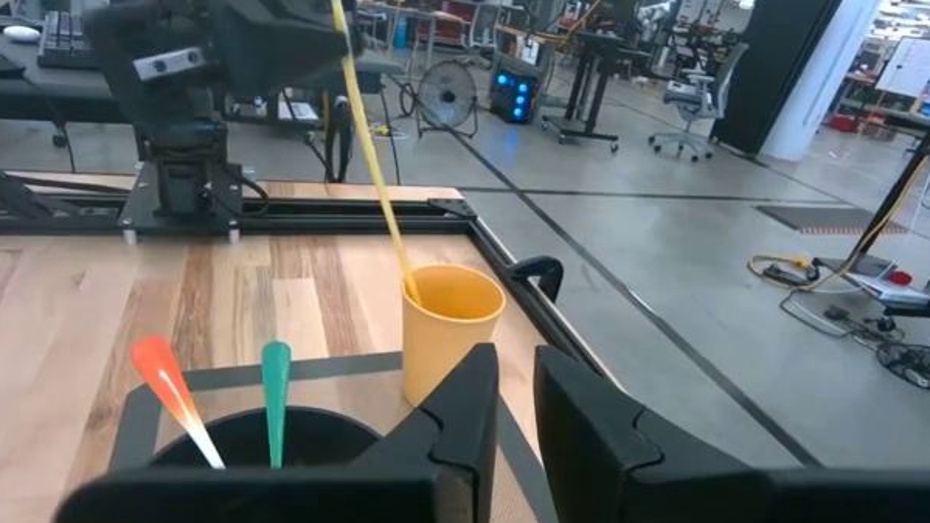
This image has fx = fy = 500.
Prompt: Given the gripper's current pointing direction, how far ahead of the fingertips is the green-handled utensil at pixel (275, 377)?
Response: 0.162m

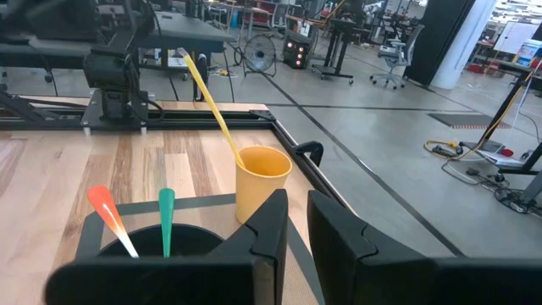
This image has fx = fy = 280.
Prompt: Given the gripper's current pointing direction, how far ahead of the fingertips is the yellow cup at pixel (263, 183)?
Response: 0.226m

